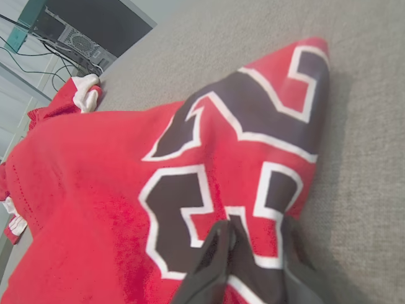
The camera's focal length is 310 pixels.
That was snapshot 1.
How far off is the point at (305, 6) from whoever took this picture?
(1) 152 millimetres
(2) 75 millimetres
(1)

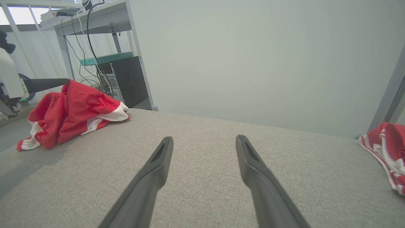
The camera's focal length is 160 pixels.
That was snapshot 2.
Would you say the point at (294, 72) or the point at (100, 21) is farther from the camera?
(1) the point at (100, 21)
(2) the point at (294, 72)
(1)

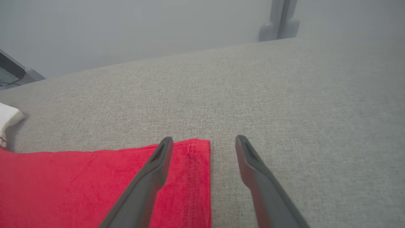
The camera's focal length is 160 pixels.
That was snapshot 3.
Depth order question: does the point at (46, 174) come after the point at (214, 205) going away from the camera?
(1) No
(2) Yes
(2)

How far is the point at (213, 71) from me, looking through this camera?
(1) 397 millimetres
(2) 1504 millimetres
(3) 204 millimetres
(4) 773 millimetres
(3)

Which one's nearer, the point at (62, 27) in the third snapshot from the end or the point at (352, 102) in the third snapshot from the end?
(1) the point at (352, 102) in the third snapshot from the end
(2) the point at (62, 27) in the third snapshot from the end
(1)

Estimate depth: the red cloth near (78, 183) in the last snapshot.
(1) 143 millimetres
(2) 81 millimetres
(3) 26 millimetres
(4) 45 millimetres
(1)

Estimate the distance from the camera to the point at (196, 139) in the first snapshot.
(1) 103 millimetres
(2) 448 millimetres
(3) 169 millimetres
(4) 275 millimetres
(1)

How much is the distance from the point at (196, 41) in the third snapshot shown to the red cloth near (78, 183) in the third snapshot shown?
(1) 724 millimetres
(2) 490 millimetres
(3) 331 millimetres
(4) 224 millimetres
(2)

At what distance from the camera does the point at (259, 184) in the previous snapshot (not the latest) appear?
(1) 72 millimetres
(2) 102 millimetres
(1)

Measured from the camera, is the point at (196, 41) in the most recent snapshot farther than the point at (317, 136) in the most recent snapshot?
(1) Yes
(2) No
(1)

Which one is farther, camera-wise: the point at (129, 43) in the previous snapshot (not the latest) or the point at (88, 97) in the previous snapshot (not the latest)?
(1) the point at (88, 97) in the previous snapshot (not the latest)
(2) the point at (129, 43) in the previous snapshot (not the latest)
(2)

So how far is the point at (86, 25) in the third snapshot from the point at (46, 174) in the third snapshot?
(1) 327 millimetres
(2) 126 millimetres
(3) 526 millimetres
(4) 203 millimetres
(3)

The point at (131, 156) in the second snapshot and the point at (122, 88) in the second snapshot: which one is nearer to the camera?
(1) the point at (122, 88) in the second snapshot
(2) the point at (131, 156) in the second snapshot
(2)

